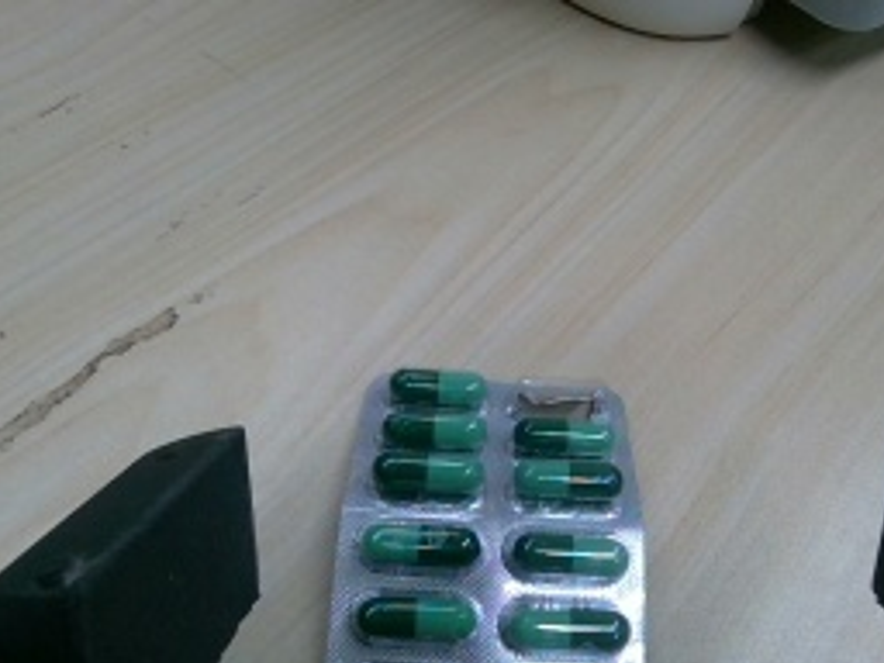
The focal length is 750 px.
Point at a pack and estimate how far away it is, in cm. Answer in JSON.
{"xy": [492, 578], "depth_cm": 13.9}
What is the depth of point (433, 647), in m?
0.134
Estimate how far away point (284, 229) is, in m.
0.190
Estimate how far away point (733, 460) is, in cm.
16.8
